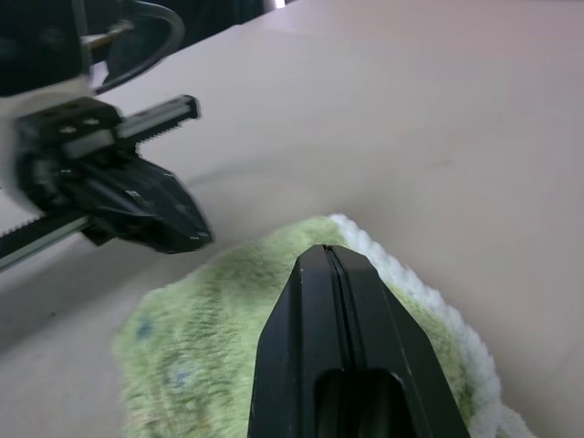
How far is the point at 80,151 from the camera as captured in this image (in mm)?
160

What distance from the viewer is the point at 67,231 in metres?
0.169

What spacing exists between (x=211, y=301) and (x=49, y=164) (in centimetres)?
9.5

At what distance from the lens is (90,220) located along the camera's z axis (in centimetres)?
16.9

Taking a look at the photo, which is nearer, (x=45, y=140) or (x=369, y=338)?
(x=369, y=338)

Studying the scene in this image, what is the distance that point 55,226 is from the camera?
16.5 centimetres

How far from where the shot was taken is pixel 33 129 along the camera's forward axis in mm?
153

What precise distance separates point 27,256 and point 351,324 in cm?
16.1

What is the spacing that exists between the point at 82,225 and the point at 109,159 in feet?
0.116

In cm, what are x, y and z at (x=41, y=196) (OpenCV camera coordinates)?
(-11.9, -1.1, 17.2)

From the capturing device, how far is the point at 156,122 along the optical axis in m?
0.191

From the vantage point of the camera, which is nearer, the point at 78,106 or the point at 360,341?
the point at 360,341

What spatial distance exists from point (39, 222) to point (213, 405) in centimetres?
11.6

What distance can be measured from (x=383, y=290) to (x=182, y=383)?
0.099 metres

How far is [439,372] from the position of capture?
0.061 metres

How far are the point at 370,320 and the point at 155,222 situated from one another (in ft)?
0.319

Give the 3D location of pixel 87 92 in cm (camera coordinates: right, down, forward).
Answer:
(-9.8, -6.2, 17.4)

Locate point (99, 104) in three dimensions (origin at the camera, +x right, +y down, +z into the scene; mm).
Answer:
(-89, -54, 168)

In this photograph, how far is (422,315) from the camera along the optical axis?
12.2 cm

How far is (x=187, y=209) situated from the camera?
140mm
